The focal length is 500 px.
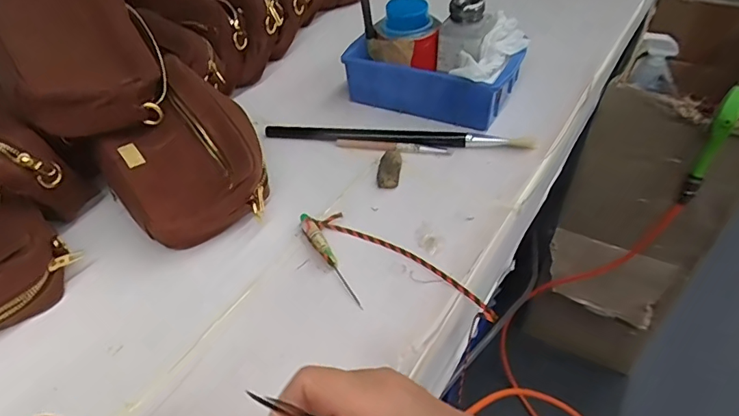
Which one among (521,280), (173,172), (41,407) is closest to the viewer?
(41,407)

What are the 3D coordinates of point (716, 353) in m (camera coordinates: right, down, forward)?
(0.742, 0.311, 1.074)

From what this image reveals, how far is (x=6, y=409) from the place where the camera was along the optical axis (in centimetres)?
36.7

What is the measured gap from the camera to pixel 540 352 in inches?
45.54

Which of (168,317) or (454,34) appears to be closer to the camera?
(168,317)

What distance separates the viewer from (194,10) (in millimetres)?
647

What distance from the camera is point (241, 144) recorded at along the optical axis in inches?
18.64

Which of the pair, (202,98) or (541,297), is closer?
(202,98)

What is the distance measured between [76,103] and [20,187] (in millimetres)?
85

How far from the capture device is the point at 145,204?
45.3cm

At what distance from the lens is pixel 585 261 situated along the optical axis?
981mm

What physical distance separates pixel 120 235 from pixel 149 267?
0.070 m

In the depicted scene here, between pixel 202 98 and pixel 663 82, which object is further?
pixel 663 82

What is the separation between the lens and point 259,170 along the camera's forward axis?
46.8cm

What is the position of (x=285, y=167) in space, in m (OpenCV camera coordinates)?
(-0.089, -0.042, 0.531)

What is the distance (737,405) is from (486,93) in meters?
1.087

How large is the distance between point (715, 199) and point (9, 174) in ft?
3.009

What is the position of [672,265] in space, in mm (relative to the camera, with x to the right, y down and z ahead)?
(546, 104, 906)

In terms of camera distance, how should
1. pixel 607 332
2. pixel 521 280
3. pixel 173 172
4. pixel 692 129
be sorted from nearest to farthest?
1. pixel 173 172
2. pixel 692 129
3. pixel 521 280
4. pixel 607 332

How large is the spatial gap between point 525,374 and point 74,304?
105.3cm

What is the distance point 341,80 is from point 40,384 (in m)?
0.474

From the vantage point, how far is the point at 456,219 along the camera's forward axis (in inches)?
18.66

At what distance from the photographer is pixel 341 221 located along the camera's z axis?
474 millimetres
